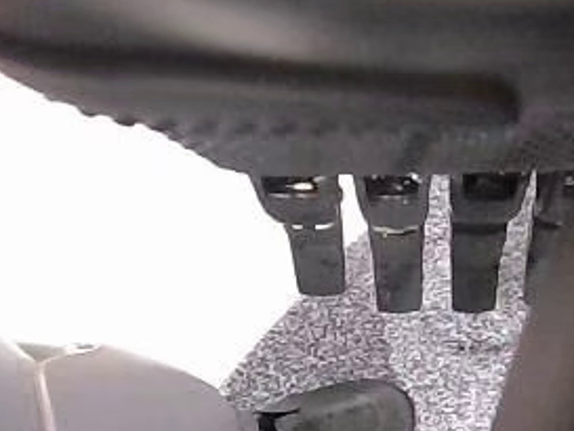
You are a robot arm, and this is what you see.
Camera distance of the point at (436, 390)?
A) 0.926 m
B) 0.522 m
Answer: B
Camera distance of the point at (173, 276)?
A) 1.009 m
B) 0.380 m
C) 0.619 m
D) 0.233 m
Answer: C
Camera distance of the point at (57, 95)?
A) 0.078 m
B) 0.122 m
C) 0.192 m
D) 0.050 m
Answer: A
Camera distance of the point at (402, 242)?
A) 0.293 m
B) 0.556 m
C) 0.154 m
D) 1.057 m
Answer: C
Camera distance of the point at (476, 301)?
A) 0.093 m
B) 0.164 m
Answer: B
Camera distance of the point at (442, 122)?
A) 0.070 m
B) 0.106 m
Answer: A
